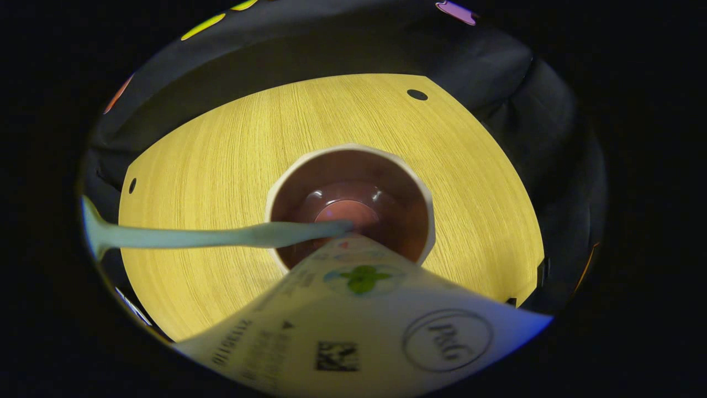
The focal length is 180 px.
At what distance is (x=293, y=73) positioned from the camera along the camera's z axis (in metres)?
0.255

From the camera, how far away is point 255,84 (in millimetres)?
248

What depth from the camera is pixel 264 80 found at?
0.813ft
